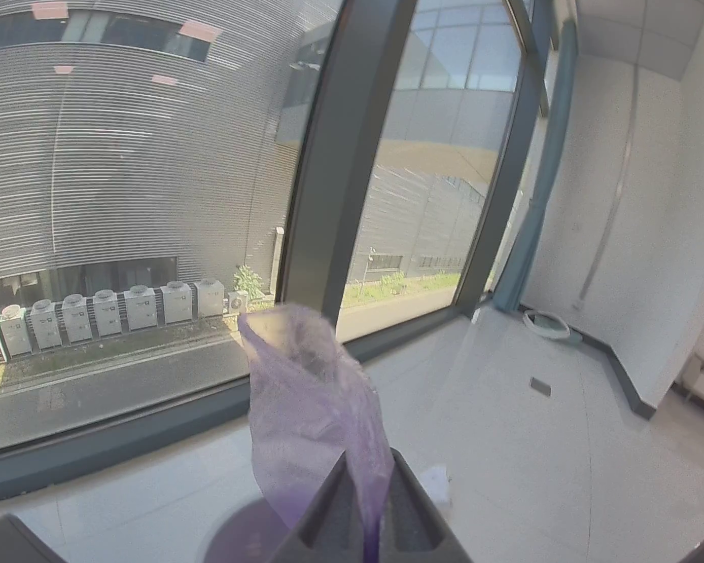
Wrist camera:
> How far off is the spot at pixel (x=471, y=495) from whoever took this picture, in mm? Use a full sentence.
The spot at pixel (x=471, y=495) lies at roughly 469 millimeters from the camera.
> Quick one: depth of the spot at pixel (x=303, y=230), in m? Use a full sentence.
The distance from the camera to the spot at pixel (x=303, y=230) is 0.594 meters.
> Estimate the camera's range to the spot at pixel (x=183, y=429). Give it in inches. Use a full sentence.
From the viewpoint of this photo, the spot at pixel (x=183, y=429) is 18.9 inches away.
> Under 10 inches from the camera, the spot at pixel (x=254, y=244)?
no
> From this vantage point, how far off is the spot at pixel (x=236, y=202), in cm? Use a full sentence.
The camera sees the spot at pixel (x=236, y=202) at a depth of 53.3 centimeters.
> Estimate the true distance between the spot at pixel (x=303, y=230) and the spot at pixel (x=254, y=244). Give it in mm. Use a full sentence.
The estimated distance from the spot at pixel (x=254, y=244) to the spot at pixel (x=303, y=230) is 118 millimeters.
